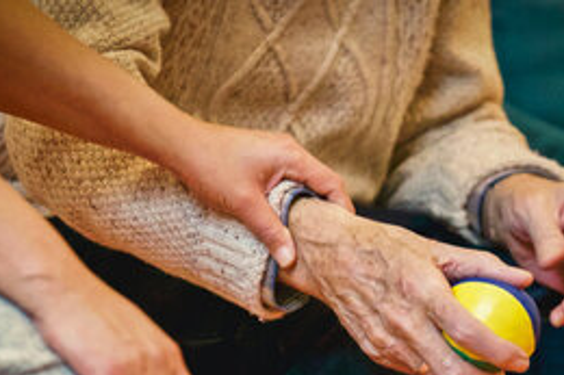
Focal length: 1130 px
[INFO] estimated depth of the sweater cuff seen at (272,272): 73 centimetres
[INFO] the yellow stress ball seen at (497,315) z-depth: 68 centimetres
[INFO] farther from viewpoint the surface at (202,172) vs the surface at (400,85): the surface at (400,85)
